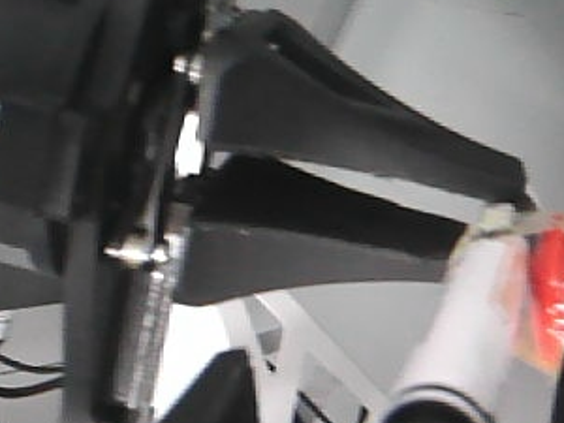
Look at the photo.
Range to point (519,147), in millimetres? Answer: Roughly 1198 millimetres.
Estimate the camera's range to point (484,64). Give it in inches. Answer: Roughly 48.7 inches.
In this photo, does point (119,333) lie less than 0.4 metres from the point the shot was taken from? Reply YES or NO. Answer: YES.
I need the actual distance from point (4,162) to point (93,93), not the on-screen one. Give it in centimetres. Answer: Roughly 2.1 centimetres.
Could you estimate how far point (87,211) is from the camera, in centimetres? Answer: Roughly 19.4 centimetres.
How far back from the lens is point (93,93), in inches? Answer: Roughly 7.5 inches.
